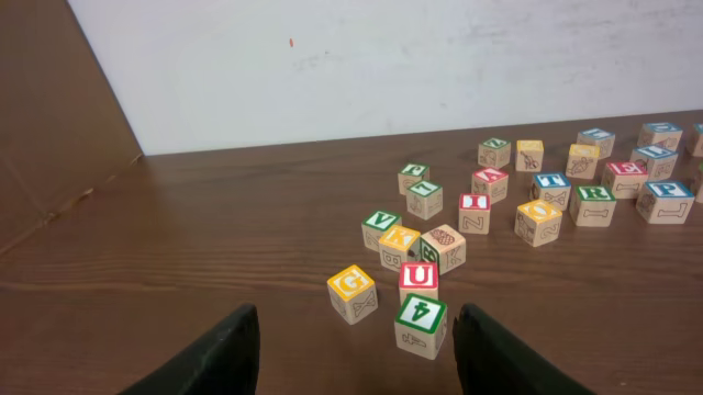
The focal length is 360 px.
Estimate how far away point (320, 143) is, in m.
0.63
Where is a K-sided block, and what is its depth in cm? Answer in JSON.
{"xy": [665, 201], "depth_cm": 32.6}
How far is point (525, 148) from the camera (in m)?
0.44
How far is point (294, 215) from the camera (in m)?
0.45
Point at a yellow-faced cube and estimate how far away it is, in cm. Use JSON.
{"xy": [538, 218], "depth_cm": 32.7}
